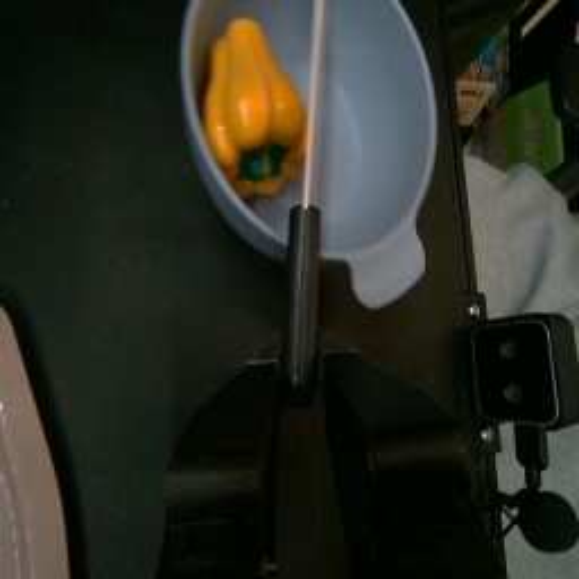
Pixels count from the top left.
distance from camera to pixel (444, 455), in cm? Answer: I'd say 7.1 centimetres.
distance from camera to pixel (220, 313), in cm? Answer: I'd say 17.6 centimetres.
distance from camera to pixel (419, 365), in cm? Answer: I'd say 20.6 centimetres.
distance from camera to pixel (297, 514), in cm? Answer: I'd say 17.7 centimetres.
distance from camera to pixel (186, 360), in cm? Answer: I'd say 16.9 centimetres.
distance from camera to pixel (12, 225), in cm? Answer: I'd say 15.4 centimetres.
